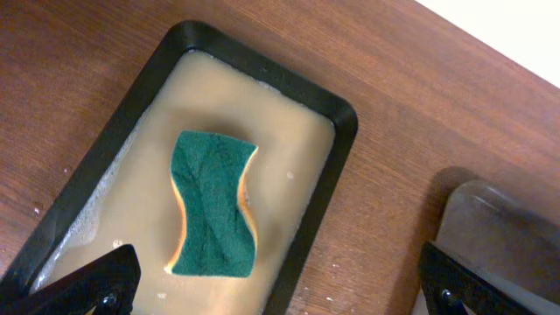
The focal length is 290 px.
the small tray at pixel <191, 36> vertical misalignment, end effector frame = Up: 0.058 m
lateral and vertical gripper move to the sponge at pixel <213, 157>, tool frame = Left: 0.055 m, then down: 0.031 m
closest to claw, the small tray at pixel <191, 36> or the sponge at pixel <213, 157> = The sponge
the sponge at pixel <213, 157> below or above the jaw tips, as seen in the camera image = Above
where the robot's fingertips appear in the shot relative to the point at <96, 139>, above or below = Below
